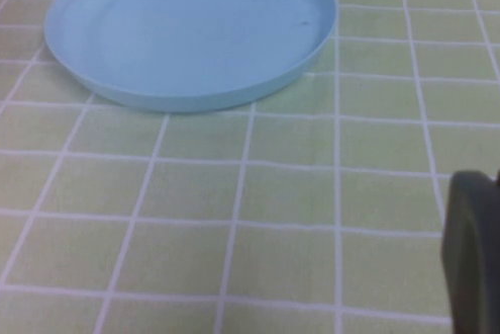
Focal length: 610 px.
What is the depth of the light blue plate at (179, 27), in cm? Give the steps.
True size: about 18.8 cm
Edge pixels: (45, 27), (332, 27)
Apparent size = 332 - 45 = 287 px
Depth = focal length * true size / apparent size = 610 * 18.8 / 287 = 40.0 cm
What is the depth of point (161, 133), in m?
0.348
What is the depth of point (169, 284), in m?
0.272
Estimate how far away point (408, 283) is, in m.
0.271
